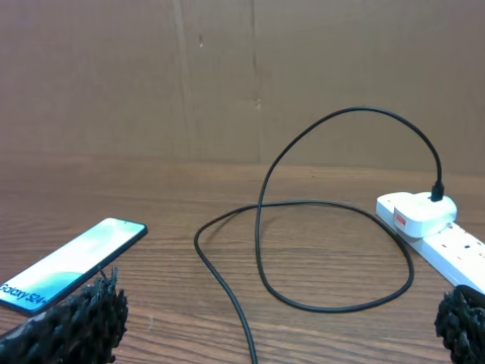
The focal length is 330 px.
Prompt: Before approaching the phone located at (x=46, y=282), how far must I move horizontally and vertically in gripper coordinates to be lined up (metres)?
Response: left: 0.263, down: 0.174

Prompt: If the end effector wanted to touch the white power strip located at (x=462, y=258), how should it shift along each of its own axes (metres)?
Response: right: 0.178, down: 0.143, forward: 0.205

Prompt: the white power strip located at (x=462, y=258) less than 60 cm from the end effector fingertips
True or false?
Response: true

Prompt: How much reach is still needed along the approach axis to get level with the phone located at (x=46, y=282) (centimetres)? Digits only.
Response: 19.8

